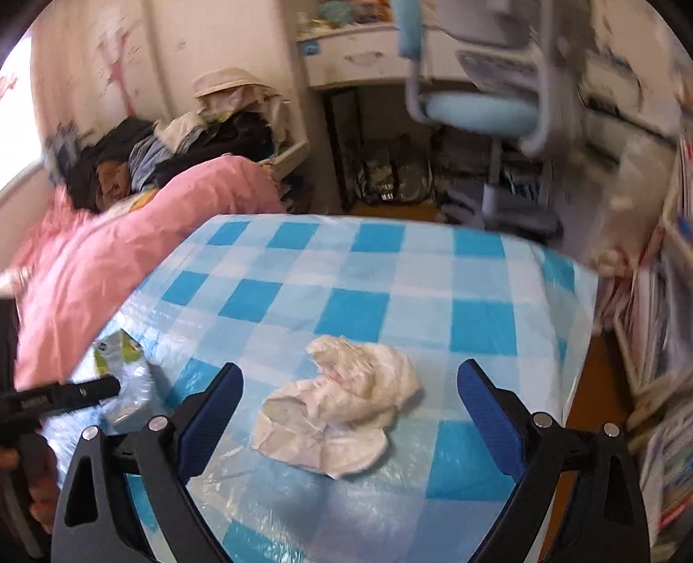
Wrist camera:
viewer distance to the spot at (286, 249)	35.4 cm
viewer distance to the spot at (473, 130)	48.4 cm
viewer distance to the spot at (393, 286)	27.5 cm
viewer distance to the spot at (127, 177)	78.1 cm
